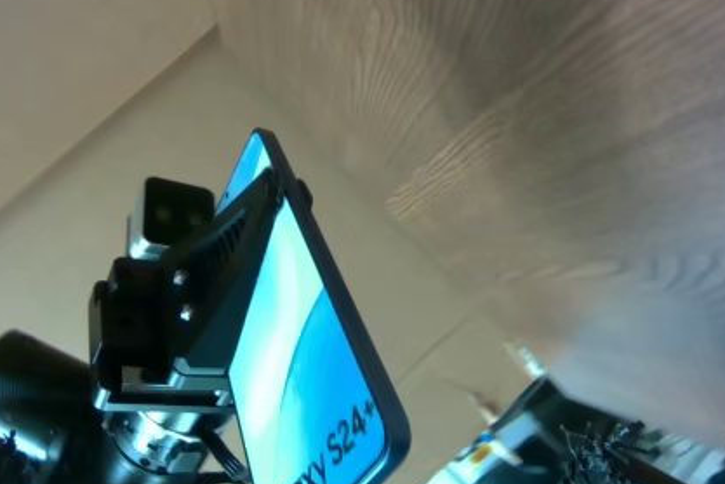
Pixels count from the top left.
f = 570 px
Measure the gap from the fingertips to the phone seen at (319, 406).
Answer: Around 6.5 centimetres
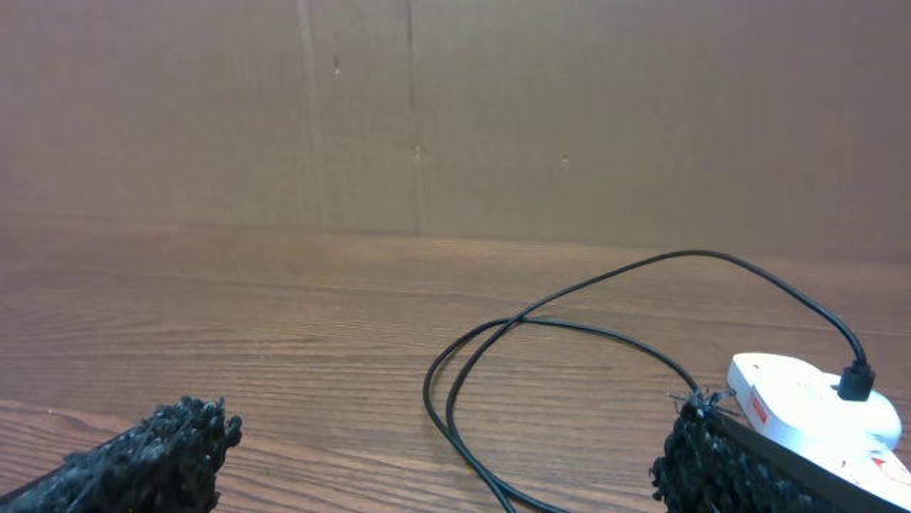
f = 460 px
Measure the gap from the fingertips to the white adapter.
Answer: Around 27.8 centimetres
